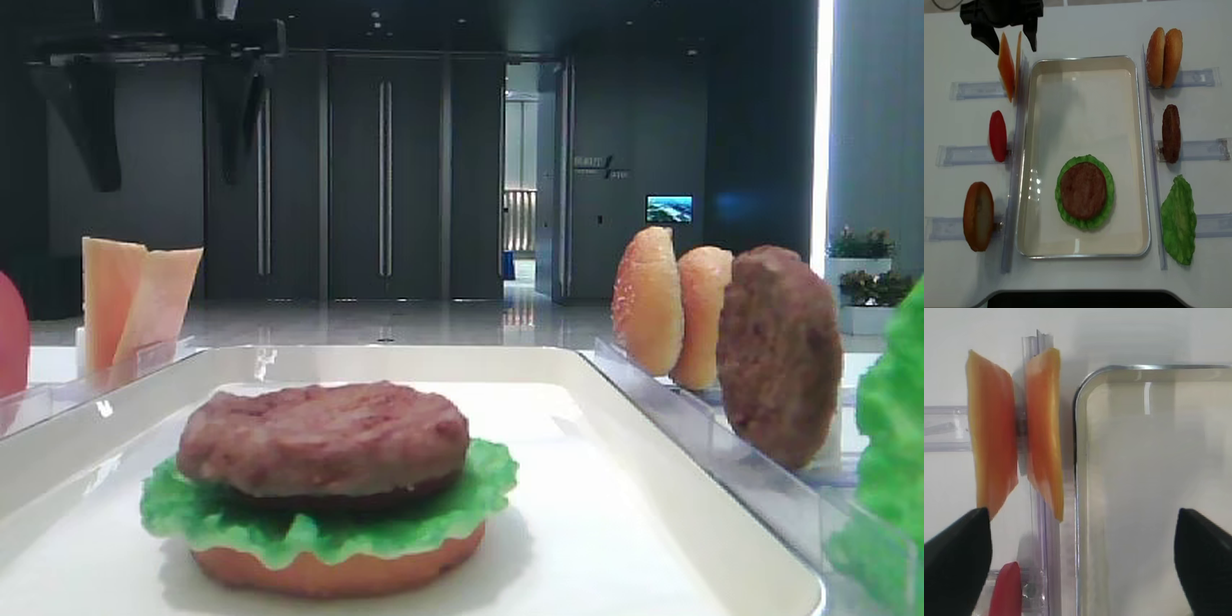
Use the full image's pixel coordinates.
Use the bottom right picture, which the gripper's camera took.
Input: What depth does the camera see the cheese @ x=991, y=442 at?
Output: ~6.4 inches
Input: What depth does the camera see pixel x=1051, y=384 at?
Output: ~5.7 inches
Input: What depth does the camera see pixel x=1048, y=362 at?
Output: ~5.6 inches
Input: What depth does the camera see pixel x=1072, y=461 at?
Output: ~9.9 inches
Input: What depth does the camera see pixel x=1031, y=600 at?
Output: ~10.8 inches
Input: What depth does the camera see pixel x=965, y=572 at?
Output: ~3.8 inches
